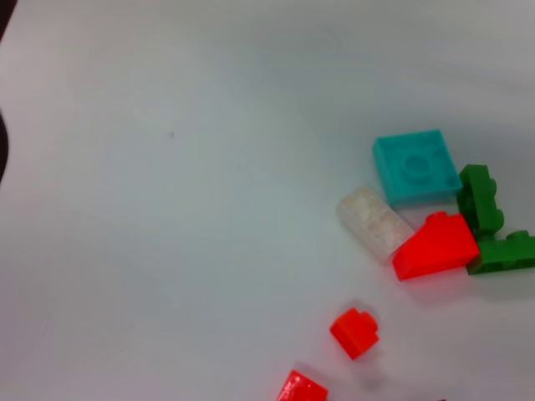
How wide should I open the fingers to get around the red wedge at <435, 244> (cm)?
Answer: The real width of the red wedge at <435, 244> is roughly 2 centimeters.
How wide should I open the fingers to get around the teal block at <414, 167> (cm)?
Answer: The real width of the teal block at <414, 167> is roughly 3 centimeters.
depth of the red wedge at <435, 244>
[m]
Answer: Along the camera's viewing axis, the red wedge at <435, 244> is 0.21 meters out.
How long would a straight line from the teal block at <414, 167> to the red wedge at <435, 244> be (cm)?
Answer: The straight-line distance between the teal block at <414, 167> and the red wedge at <435, 244> is 4 centimeters.
